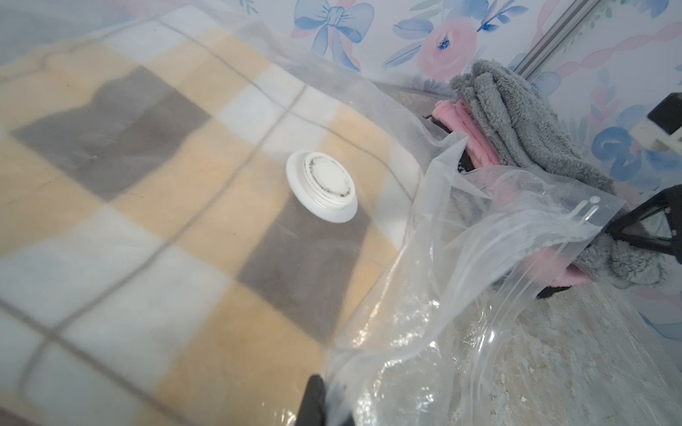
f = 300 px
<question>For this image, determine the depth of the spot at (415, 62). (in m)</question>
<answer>0.633 m.</answer>
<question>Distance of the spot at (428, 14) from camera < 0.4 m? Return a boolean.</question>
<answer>False</answer>
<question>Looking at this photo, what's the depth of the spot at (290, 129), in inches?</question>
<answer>9.4 in.</answer>
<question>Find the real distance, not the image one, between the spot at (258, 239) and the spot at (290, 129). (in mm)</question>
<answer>105 mm.</answer>
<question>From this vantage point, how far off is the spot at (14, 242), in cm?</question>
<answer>11.4 cm.</answer>
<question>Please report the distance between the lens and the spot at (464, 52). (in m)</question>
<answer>0.659 m.</answer>
